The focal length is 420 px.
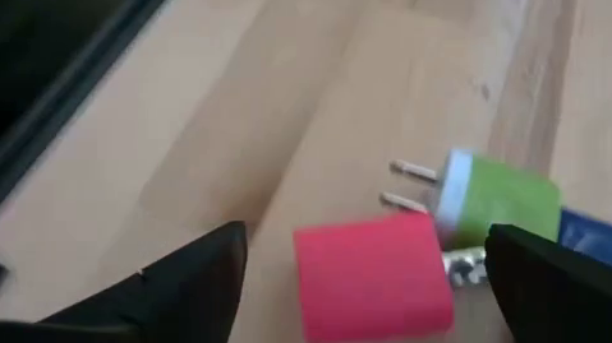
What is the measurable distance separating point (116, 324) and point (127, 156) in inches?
4.50

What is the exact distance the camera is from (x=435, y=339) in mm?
128

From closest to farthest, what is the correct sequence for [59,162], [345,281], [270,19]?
[345,281], [59,162], [270,19]

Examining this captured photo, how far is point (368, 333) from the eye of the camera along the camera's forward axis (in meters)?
0.103

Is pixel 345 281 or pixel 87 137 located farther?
pixel 87 137

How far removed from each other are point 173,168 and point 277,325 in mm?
69

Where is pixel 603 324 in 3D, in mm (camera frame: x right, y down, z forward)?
(48, 25, 64)

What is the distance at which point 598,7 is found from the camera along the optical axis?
17.1 cm

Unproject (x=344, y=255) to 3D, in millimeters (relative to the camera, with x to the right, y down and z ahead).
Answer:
(10, 22, 110)

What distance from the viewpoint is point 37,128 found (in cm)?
16.6

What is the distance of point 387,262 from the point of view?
10.8 centimetres

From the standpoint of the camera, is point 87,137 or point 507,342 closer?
point 507,342

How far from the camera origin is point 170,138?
162mm

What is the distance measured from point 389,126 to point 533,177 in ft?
0.176

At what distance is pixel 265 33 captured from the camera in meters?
0.179

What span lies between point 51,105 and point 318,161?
11.1 centimetres

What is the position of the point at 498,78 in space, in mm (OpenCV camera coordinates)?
(77, -37, 160)

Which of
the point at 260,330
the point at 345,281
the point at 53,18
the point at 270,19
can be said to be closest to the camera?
the point at 345,281

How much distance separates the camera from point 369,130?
15.6 cm

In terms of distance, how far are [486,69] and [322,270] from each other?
11.1 centimetres

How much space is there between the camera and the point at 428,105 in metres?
0.159

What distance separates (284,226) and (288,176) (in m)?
0.019

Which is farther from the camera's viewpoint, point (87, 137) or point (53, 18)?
point (53, 18)
